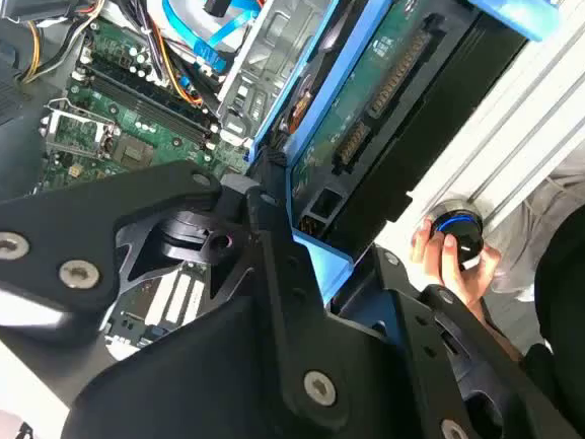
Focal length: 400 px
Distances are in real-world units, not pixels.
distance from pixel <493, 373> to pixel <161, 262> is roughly 3.4 inches
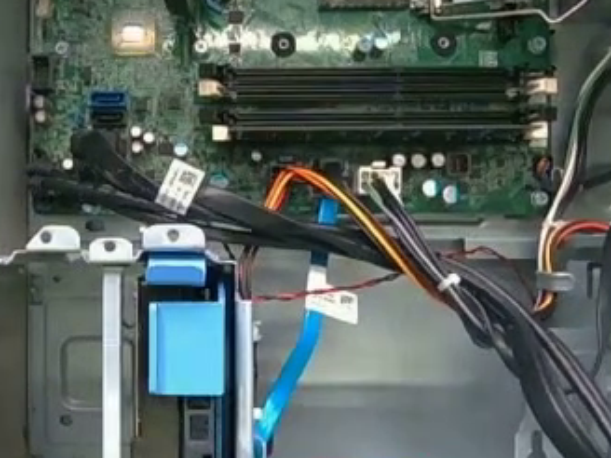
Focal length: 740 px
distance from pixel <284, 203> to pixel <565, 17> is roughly 5.8 inches
